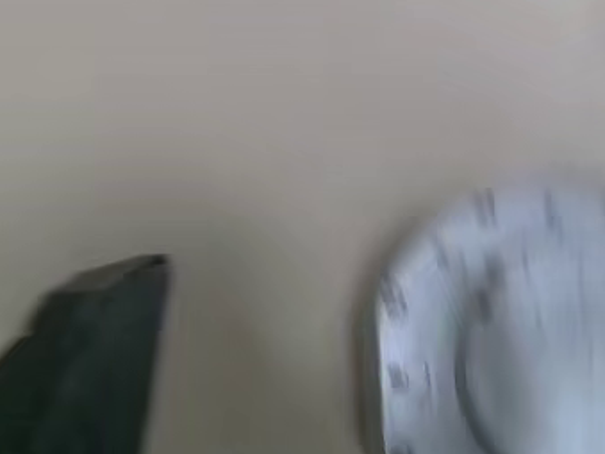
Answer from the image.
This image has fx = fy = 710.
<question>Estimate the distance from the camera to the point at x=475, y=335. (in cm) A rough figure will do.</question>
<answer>16</answer>
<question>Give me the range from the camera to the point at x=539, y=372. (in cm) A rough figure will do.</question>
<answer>16</answer>
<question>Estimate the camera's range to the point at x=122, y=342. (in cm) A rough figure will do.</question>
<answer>8</answer>
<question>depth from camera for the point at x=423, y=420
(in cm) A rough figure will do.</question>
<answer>15</answer>
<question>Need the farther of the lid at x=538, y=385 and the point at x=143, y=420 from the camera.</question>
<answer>lid at x=538, y=385</answer>
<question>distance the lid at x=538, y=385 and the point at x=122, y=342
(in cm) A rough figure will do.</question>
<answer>11</answer>
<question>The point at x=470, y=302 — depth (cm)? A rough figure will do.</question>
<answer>16</answer>
